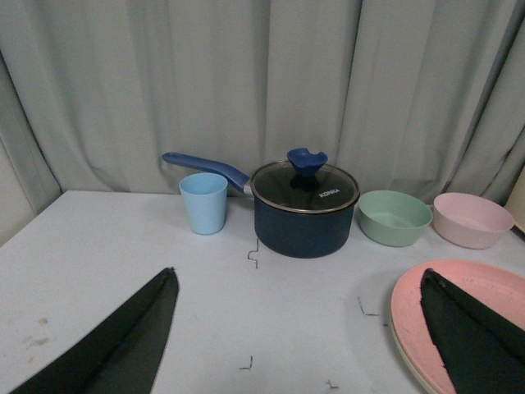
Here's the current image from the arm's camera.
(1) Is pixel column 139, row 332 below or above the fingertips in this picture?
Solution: In the picture, pixel column 139, row 332 is below the fingertips.
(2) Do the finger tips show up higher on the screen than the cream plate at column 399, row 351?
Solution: Yes.
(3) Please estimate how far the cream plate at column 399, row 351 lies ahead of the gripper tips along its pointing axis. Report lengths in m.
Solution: About 0.155 m along the axis.
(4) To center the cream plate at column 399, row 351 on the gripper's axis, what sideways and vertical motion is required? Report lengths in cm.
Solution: Move 14.7 cm to the right and 26.0 cm down.
